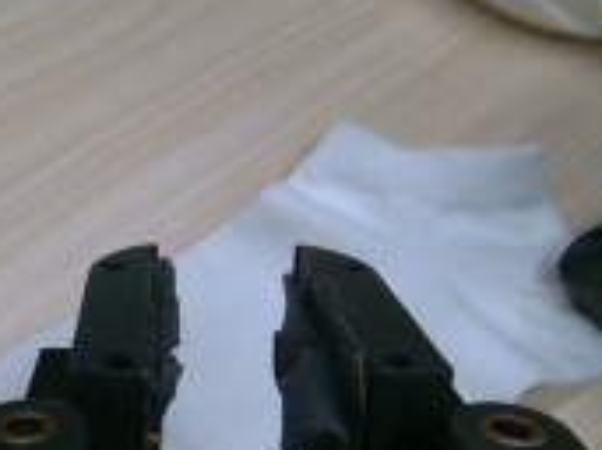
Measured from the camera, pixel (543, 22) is 28.2 cm away.
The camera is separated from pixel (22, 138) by 20.8 cm.
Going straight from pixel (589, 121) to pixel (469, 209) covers 7.1 cm.
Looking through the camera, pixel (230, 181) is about 21.7 cm away.
